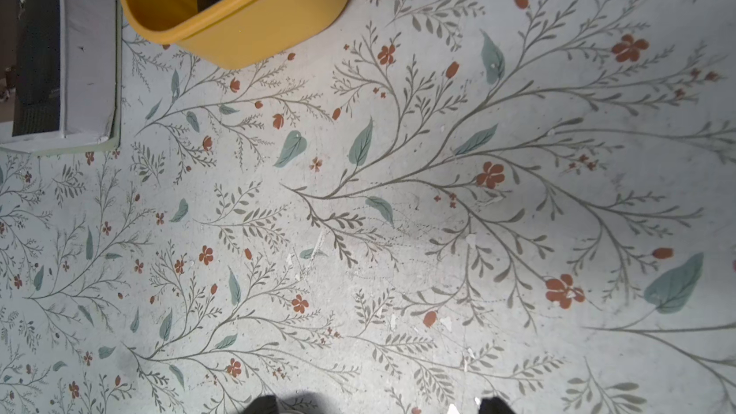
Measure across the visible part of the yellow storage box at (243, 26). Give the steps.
True span ~ 13.0 cm
Edge pixels: (132, 26), (326, 26)
Span in pixels = 326 - 132 = 194 px
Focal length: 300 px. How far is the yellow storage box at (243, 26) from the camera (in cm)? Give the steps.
Depth = focal length * true span / span in pixels = 300 * 13.0 / 194 = 20.1 cm
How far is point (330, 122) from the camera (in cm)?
22.5
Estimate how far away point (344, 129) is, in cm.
22.1
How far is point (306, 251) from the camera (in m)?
0.23
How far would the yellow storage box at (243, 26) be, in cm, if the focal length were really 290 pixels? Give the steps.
Depth = focal length * true span / span in pixels = 290 * 13.0 / 194 = 19.4 cm
